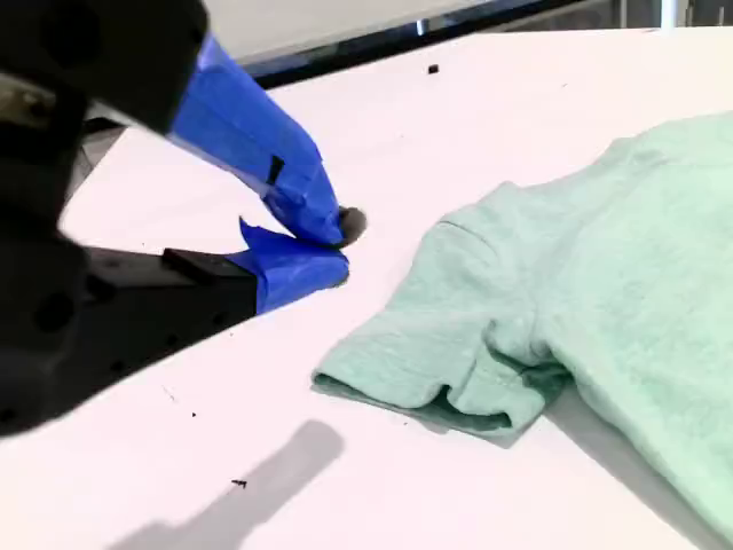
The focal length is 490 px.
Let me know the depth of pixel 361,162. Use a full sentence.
By my estimate, pixel 361,162 is 44 centimeters from the camera.
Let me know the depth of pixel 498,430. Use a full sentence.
By my estimate, pixel 498,430 is 16 centimeters from the camera.
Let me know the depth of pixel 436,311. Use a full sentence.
By my estimate, pixel 436,311 is 21 centimeters from the camera.
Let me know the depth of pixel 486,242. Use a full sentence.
By my estimate, pixel 486,242 is 24 centimeters from the camera.
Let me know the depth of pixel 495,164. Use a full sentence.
By my estimate, pixel 495,164 is 36 centimeters from the camera.
